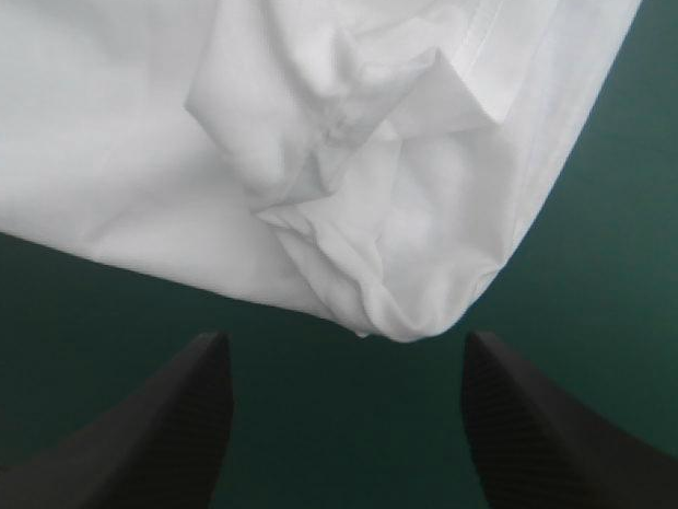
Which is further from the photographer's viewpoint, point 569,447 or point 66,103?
point 66,103

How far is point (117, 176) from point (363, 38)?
0.100 meters

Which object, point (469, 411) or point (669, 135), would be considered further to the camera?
point (669, 135)

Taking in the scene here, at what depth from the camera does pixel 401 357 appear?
0.202m

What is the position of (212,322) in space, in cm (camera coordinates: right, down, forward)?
(-4.9, 2.6, 21.0)

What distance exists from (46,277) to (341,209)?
0.129 metres

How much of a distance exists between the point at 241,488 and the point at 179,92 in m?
0.160

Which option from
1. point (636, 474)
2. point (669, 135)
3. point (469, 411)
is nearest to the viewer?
point (636, 474)

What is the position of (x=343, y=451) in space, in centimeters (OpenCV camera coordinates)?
(0.2, 7.7, 21.8)

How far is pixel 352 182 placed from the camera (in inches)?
6.53

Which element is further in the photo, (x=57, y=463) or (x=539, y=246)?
(x=539, y=246)

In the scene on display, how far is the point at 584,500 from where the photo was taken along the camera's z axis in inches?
2.66

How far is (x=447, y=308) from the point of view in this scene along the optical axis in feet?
0.529

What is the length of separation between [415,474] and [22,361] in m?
0.168

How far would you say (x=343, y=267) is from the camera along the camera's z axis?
0.584ft

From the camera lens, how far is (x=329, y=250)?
171mm

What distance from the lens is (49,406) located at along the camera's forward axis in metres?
0.235

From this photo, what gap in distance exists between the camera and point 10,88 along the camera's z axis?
19.4 cm

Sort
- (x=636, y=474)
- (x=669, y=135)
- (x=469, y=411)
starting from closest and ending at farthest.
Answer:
(x=636, y=474) → (x=469, y=411) → (x=669, y=135)

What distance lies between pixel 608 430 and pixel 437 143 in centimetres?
9.4

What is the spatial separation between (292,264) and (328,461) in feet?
0.279

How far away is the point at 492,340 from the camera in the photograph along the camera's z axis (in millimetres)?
113

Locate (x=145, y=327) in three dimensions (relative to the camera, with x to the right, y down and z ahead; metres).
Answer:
(-0.076, 0.029, 0.216)
